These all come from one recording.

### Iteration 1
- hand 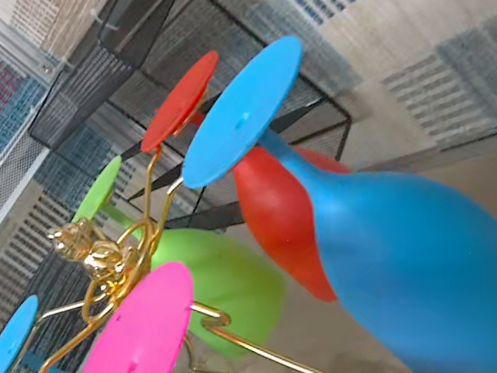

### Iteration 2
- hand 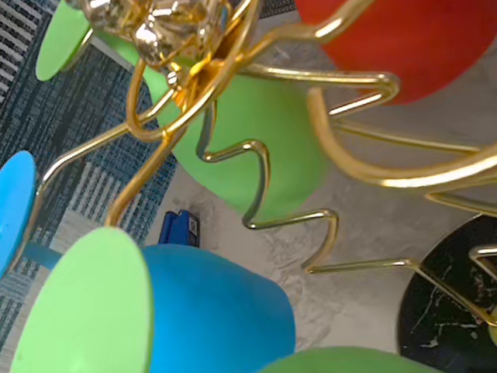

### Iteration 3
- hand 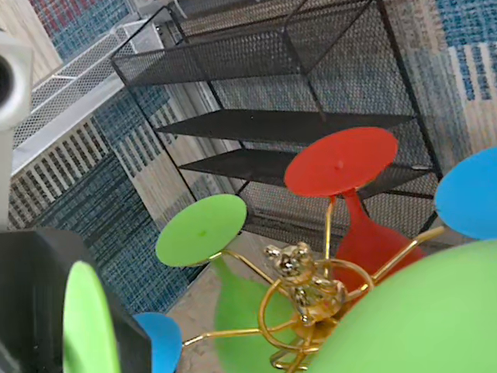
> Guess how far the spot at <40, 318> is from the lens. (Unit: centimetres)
roughly 19.4 centimeters
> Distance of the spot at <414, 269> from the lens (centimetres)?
roughly 16.1 centimeters
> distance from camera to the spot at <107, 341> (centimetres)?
roughly 9.5 centimeters
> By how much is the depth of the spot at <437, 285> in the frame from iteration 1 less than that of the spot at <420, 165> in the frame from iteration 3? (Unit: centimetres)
40.4 centimeters
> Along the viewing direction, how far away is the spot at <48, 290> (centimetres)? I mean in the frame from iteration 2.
roughly 14.4 centimeters
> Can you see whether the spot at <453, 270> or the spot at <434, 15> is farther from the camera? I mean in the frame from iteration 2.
the spot at <453, 270>
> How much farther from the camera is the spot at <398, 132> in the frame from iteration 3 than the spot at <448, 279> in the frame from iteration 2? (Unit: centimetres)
28.7 centimeters
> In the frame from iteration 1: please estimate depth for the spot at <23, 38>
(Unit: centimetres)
roughly 83.6 centimeters
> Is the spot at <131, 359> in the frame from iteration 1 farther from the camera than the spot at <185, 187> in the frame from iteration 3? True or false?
false
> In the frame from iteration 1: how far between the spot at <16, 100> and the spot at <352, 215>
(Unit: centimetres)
roughly 73.4 centimeters
